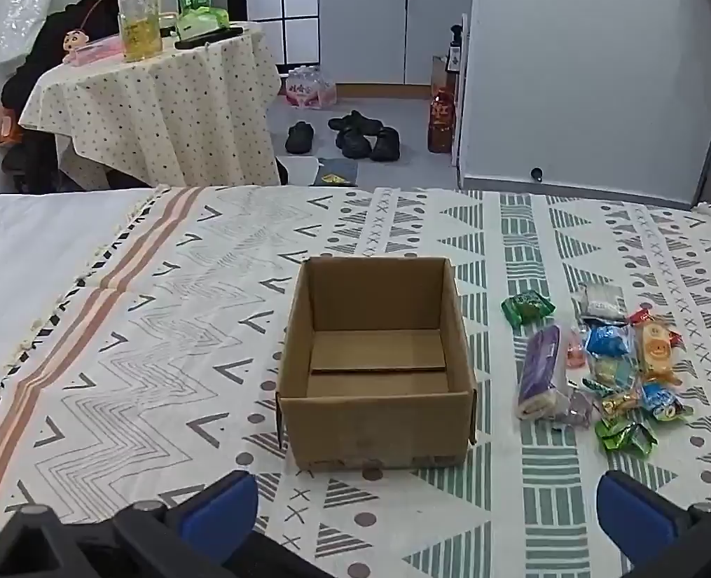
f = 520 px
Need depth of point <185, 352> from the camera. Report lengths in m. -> About 0.571 meters from the camera.
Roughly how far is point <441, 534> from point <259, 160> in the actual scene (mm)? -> Roughly 968 millimeters.
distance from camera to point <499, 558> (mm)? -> Estimated at 356 millimeters.
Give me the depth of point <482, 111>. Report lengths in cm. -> Looks like 169.9 centimeters.
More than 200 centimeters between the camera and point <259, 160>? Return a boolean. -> False
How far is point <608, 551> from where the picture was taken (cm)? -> Somewhere near 34.5 centimeters.
